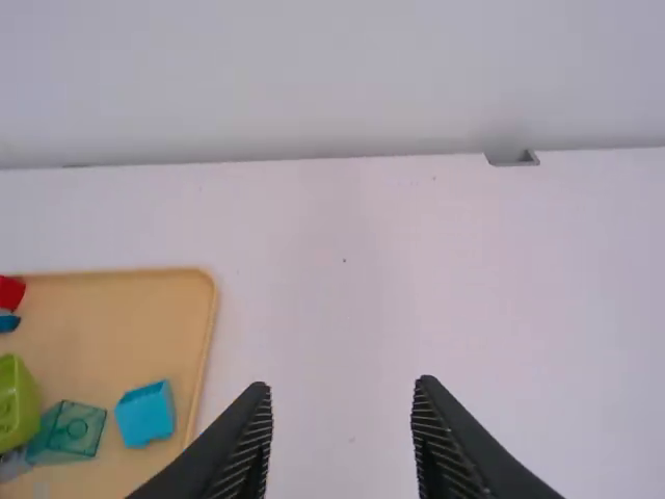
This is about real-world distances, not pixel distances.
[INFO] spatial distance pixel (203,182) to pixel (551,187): 421 mm.
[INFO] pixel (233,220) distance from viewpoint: 447 mm.
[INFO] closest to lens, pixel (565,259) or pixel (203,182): Pixel (565,259).
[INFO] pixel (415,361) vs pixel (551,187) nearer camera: Pixel (415,361).
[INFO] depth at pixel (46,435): 273 mm.
